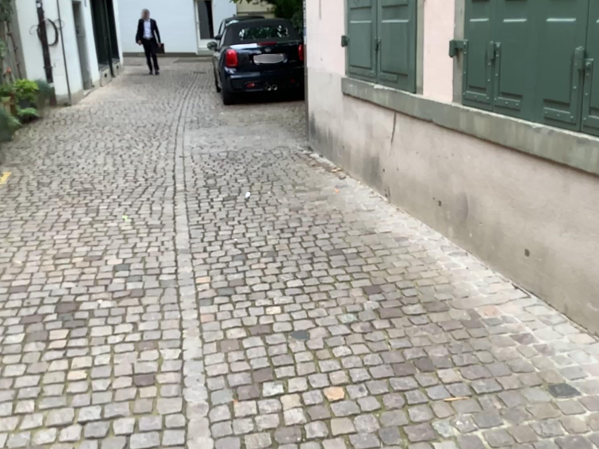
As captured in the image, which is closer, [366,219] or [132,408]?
[132,408]

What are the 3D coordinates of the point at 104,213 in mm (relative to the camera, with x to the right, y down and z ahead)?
(-1516, -87, 4942)

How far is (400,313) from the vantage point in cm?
317

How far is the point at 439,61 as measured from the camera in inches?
156

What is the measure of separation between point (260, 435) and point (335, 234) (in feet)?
6.98

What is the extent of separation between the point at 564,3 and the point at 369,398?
1.86 metres

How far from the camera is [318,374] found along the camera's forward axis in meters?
2.69

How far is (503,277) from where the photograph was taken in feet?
11.4

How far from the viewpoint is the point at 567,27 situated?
9.04 feet

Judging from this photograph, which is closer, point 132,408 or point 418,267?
point 132,408

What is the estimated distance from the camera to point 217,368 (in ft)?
9.07

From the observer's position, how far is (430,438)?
2265 millimetres

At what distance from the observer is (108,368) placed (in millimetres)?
2762

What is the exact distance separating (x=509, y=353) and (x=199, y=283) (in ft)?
5.63

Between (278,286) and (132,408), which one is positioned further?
(278,286)

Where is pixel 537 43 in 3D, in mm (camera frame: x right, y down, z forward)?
(1107, -847, 2973)

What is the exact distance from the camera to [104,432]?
2354mm

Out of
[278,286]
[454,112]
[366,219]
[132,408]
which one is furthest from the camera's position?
[366,219]

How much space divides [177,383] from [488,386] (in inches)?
49.1

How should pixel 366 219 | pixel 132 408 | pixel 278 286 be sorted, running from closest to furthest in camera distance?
pixel 132 408, pixel 278 286, pixel 366 219

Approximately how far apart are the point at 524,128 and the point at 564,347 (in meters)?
1.06

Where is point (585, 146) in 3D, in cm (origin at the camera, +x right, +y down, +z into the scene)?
(121, -33, 273)

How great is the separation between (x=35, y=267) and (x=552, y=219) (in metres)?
2.93
